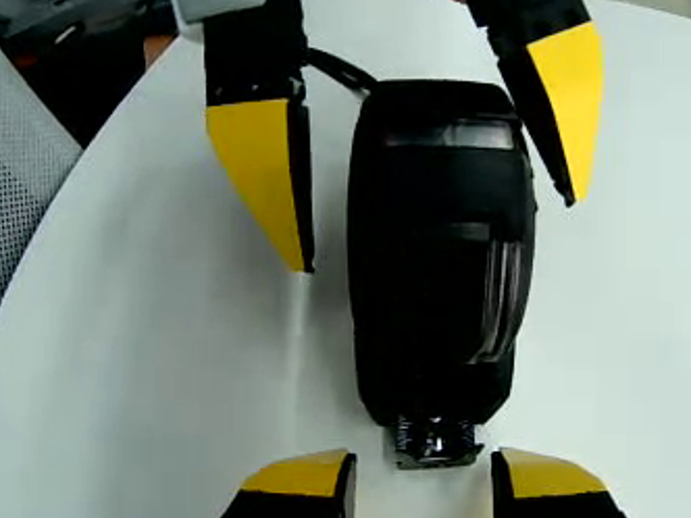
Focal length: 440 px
What's the range from the camera to pixel (481, 123)?
A. 89 centimeters B. 20 centimeters C. 42 centimeters D. 9 centimeters
Answer:
D.
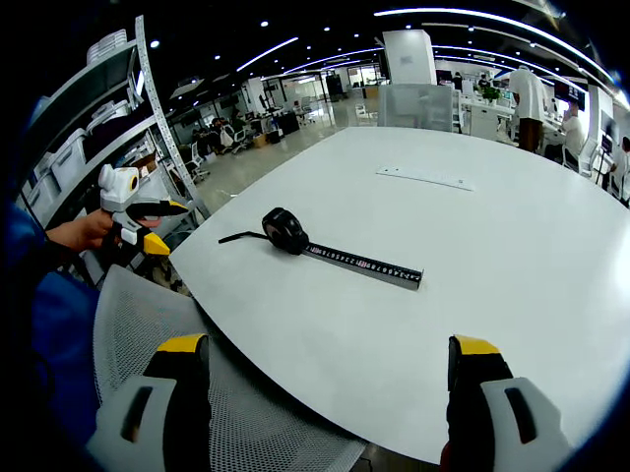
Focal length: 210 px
What's the range from the camera to pixel (319, 361)?
A. 41 centimeters B. 16 centimeters C. 25 centimeters D. 10 centimeters
Answer:
C.
